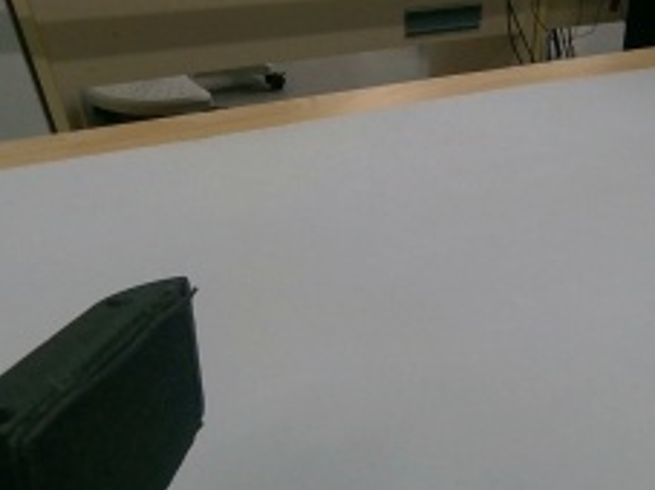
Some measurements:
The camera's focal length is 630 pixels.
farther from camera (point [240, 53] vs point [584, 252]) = point [240, 53]
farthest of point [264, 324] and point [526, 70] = point [526, 70]
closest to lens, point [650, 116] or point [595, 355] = point [595, 355]
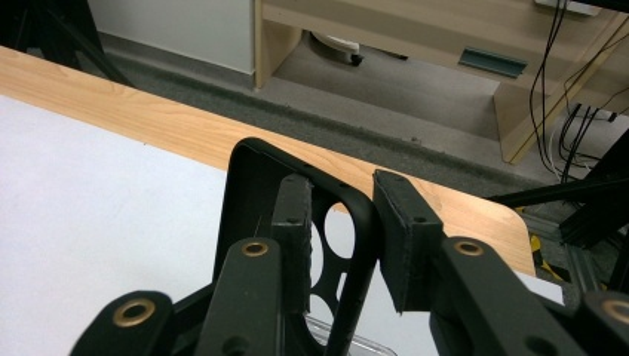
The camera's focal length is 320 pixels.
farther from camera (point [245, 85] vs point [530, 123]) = point [245, 85]
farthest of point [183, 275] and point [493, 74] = point [493, 74]
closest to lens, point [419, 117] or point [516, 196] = point [516, 196]
